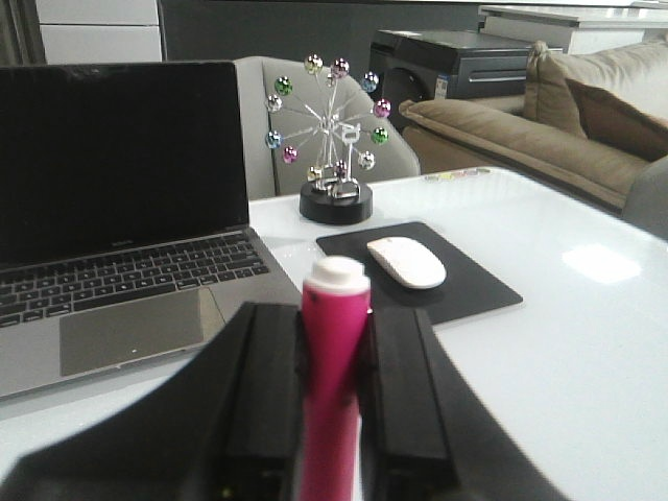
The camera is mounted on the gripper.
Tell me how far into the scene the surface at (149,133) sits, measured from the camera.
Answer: 0.579 m
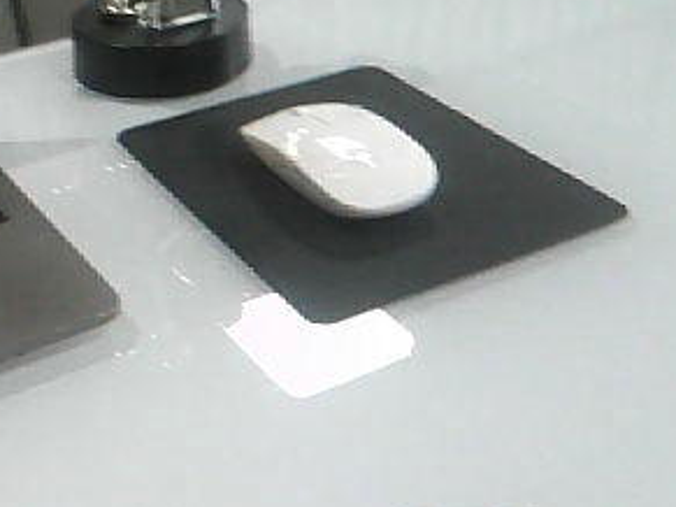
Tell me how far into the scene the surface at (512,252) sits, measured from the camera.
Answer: 0.500 m
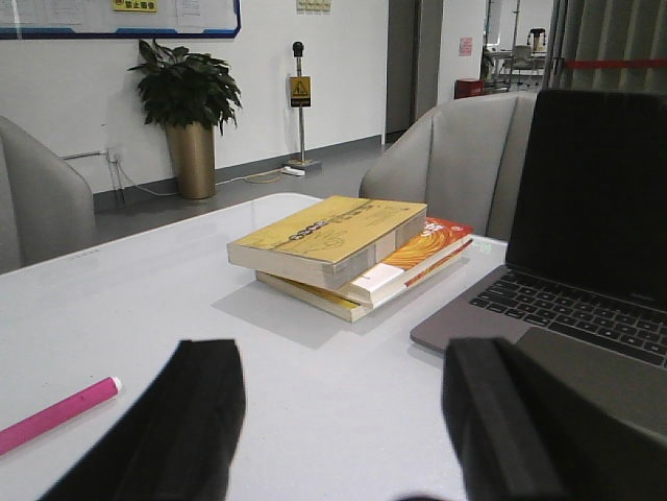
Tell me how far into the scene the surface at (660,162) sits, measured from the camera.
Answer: 0.507 m
